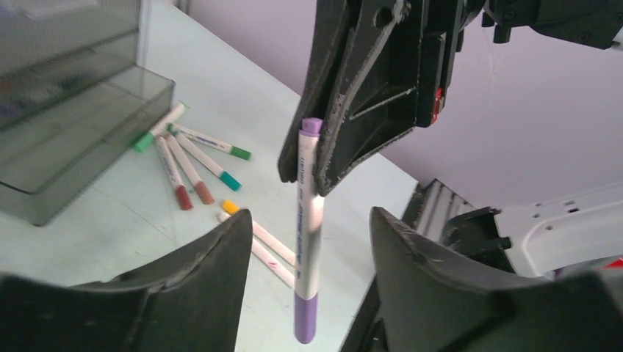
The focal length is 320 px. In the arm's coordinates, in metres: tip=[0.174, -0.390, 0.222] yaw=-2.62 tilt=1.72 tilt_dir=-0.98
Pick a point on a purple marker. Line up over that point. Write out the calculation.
Purple marker: pixel (310, 201)
Spot straight below the gripper: (309, 214)
Offset right in the image ≈ -0.003 m
Offset up in the image ≈ -0.001 m
Image right, in the arm's axes = (cos(yaw), sin(yaw)) = (cos(-2.62), sin(-2.62)) = (-0.867, -0.498)
Image up, in the arm's axes = (-sin(yaw), cos(yaw)) = (0.498, -0.867)
Move = offset right × image right + offset up × image up = -0.003 × (-0.867, -0.498) + (-0.001) × (0.498, -0.867) = (0.002, 0.002) m
Target = tip + move = (0.174, -0.390) + (0.002, 0.002) = (0.176, -0.388) m
Length of the move = √(0.002² + 0.002²) = 0.003 m
Lined up before the move (within 0.02 m)? 0.003 < 0.02, so yes
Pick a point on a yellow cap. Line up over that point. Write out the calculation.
Yellow cap: pixel (228, 205)
Spot straight below the gripper: (309, 214)
Offset right in the image ≈ -0.023 m
Offset up in the image ≈ 0.177 m
Image right, in the arm's axes = (cos(yaw), sin(yaw)) = (cos(-2.62), sin(-2.62)) = (-0.867, -0.498)
Image up, in the arm's axes = (-sin(yaw), cos(yaw)) = (0.498, -0.867)
Move = offset right × image right + offset up × image up = -0.023 × (-0.867, -0.498) + 0.177 × (0.498, -0.867) = (0.108, -0.142) m
Target = tip + move = (0.174, -0.390) + (0.108, -0.142) = (0.282, -0.532) m
Length of the move = √(0.108² + (-0.142)²) = 0.178 m
Lined up before the move (within 0.02 m)? 0.178 ≥ 0.02, so no
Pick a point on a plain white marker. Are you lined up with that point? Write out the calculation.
Plain white marker: pixel (278, 268)
Spot straight below the gripper: (309, 214)
Offset right in the image ≈ 0.049 m (measured parallel to the ground, though from here the point appears left of the landing spot)
Offset up in the image ≈ 0.102 m (measured parallel to the ground, though from here the point appears below the landing spot)
Image right, in the arm's axes = (cos(yaw), sin(yaw)) = (cos(-2.62), sin(-2.62)) = (-0.867, -0.498)
Image up, in the arm's axes = (-sin(yaw), cos(yaw)) = (0.498, -0.867)
Move = offset right × image right + offset up × image up = 0.049 × (-0.867, -0.498) + 0.102 × (0.498, -0.867) = (0.008, -0.113) m
Target = tip + move = (0.174, -0.390) + (0.008, -0.113) = (0.182, -0.503) m
Length of the move = √(0.008² + (-0.113)²) = 0.113 m
Lined up (within 0.02 m)? 0.113 ≥ 0.02, so no
